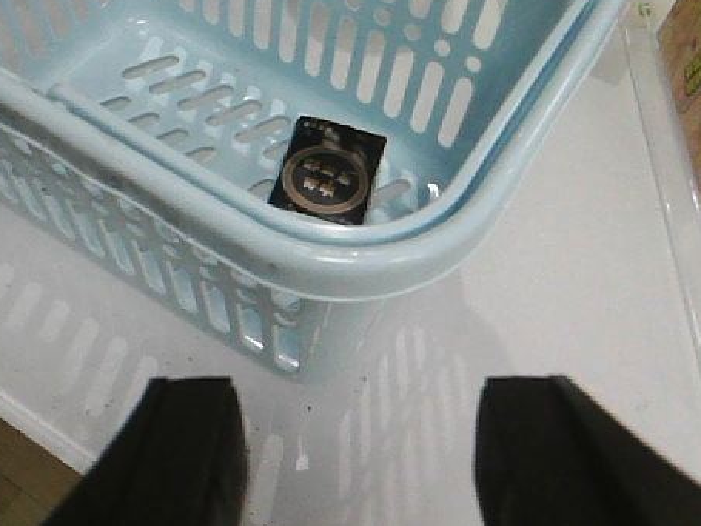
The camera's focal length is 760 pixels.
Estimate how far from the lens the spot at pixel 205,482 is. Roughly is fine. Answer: Close to 0.09 meters.
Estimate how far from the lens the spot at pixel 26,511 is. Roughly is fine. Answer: Close to 1.10 meters.
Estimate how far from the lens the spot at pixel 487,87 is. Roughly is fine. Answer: Close to 0.40 meters.
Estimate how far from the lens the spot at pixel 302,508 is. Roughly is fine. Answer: Close to 0.37 meters.
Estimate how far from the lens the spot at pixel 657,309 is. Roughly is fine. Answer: Close to 0.45 meters.
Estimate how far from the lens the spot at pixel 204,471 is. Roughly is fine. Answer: Close to 0.09 meters.
